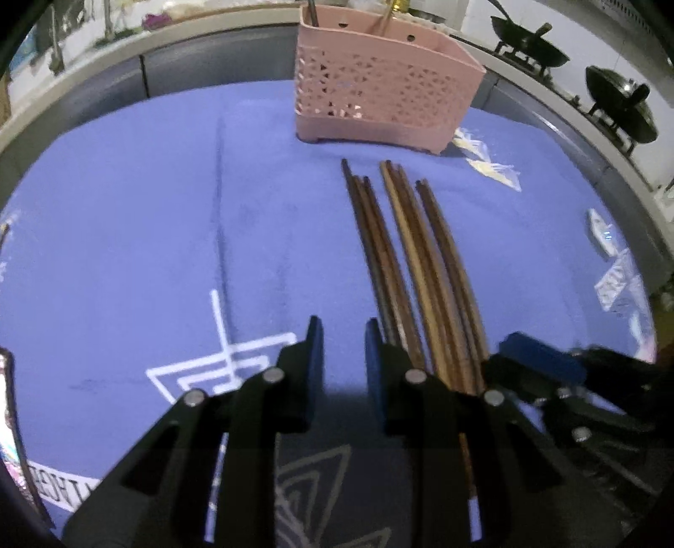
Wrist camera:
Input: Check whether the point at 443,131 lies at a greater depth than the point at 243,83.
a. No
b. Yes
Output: a.
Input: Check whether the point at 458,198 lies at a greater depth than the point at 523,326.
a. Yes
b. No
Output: a.
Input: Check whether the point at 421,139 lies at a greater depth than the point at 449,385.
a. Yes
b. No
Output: a.
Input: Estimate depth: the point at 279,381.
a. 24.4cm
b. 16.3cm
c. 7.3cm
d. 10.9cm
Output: c.
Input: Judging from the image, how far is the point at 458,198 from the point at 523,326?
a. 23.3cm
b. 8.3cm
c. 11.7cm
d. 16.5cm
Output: c.
